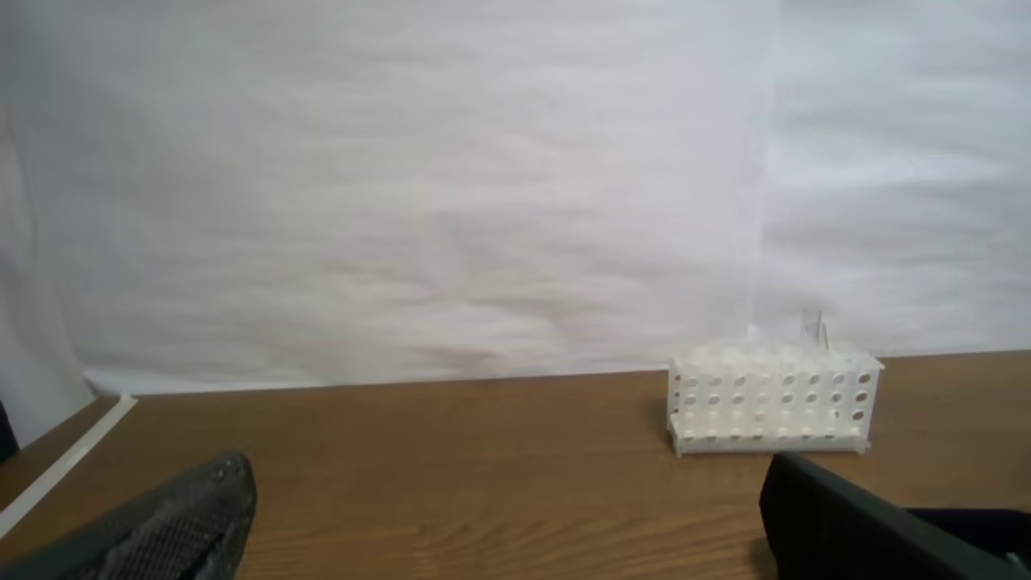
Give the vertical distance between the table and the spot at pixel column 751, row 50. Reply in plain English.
The spot at pixel column 751, row 50 is 0.380 m above the table.

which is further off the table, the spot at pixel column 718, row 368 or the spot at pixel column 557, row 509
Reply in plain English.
The one that's higher is the spot at pixel column 718, row 368.

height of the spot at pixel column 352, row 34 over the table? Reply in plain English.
The spot at pixel column 352, row 34 is 0.424 m above the table.

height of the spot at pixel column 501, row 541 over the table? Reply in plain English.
Relative to the table, the height of the spot at pixel column 501, row 541 is 0.000 m.

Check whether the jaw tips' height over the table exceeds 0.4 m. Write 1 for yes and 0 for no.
0

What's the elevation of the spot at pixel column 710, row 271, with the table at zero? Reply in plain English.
The spot at pixel column 710, row 271 is 0.129 m above the table.

